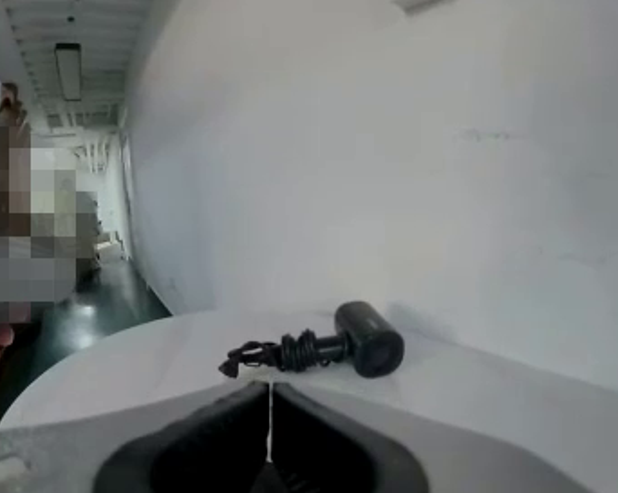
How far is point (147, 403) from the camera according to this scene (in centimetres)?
27.9

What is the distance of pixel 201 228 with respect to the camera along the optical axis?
3.815 ft

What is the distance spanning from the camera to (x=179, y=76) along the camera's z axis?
3.712 feet

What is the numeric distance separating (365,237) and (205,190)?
794 mm

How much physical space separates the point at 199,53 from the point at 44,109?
3703mm

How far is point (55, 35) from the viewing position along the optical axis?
1.394m

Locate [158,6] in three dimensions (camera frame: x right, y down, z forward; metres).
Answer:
(-0.980, -1.672, 1.335)

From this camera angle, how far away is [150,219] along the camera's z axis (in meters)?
2.037

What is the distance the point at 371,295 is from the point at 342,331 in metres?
0.173

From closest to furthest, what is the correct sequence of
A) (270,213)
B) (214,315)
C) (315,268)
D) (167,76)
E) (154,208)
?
(214,315)
(315,268)
(270,213)
(167,76)
(154,208)

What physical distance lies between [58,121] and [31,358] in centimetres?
359.7

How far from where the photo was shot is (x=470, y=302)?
1.275 ft

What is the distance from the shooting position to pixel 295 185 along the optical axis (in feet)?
2.112

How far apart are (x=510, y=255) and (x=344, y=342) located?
0.846 feet

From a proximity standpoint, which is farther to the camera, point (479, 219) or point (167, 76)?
point (167, 76)

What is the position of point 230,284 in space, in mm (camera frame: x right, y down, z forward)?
(-302, 148, 1014)

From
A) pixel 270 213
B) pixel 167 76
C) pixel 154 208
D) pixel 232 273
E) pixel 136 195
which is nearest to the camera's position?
pixel 270 213

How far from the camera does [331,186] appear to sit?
562mm

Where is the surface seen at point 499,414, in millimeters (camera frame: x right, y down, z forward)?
(224, 189, 256)

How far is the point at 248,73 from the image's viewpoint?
705 millimetres

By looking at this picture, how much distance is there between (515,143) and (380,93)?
235mm

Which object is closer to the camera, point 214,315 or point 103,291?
point 214,315

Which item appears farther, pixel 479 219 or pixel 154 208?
pixel 154 208
